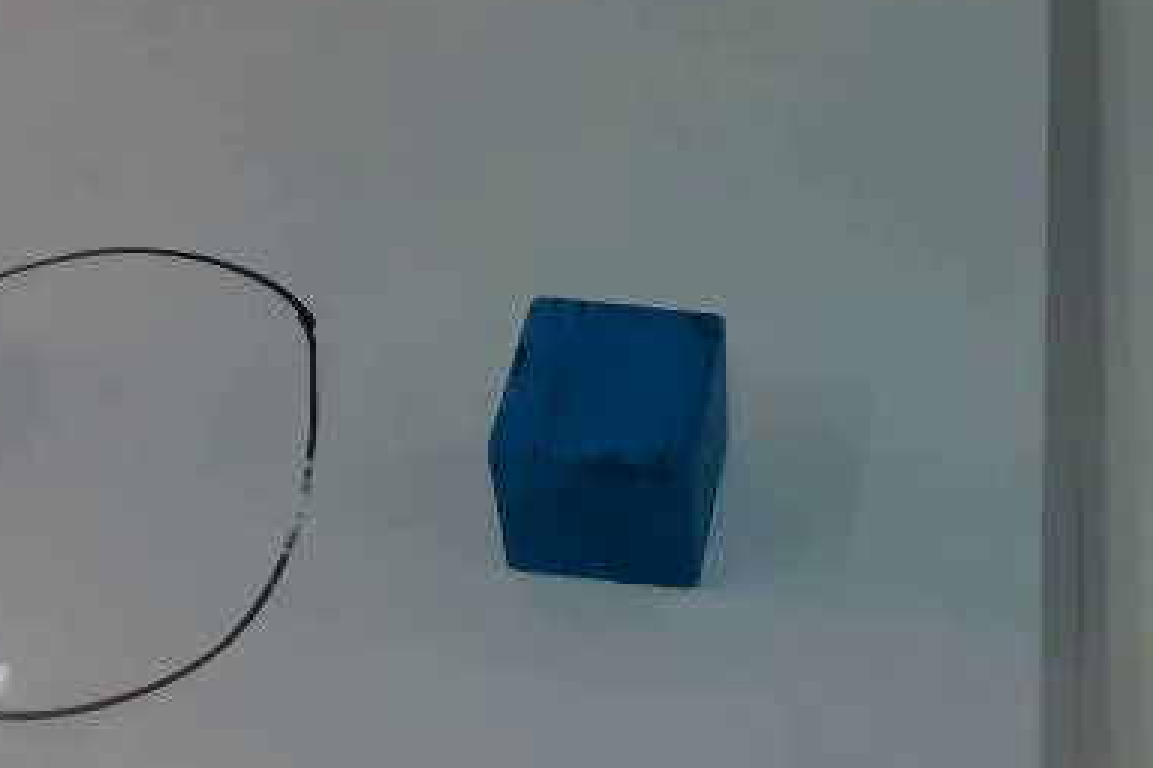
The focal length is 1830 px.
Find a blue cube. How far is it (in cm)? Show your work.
Location: (612, 429)
Opposite edges: (593, 576), (622, 304)
Size in the image = √((622 - 593)² + (576 - 304)²) = 274 px
Actual size ≈ 6.8 cm
Depth = focal length × actual size / size in the image = 1830 × 6.8 / 274 = 45.4 cm
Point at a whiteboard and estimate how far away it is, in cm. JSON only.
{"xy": [389, 128], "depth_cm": 57.4}
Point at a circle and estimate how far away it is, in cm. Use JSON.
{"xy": [88, 429], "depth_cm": 49.4}
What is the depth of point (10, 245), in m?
0.54
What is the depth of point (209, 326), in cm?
51.9
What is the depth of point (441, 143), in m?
0.57
